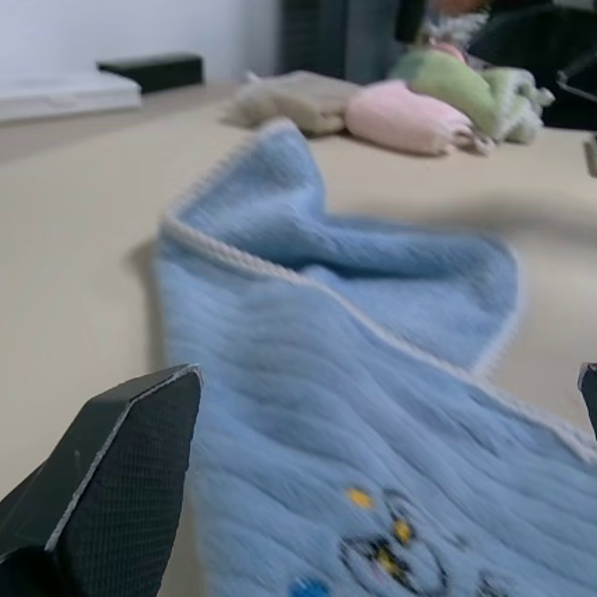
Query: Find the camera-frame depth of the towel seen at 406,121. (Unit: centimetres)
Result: It's about 56.4 centimetres away.
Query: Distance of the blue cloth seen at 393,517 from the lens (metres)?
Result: 0.163 metres, roughly.
